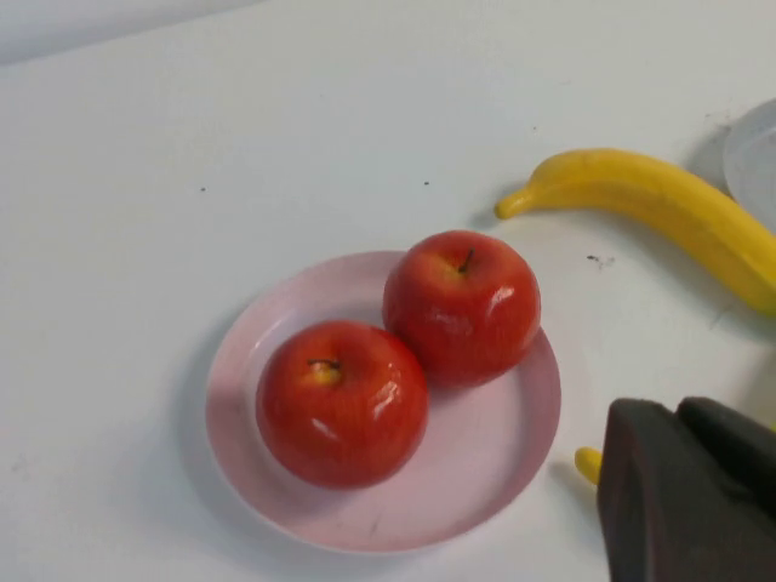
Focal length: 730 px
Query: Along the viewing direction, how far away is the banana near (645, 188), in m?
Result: 0.445 m.
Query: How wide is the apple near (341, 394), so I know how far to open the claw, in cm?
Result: 7.6 cm.
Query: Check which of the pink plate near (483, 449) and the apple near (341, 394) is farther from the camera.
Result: The pink plate.
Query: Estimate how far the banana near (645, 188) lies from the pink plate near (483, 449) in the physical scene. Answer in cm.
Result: 19.3 cm.
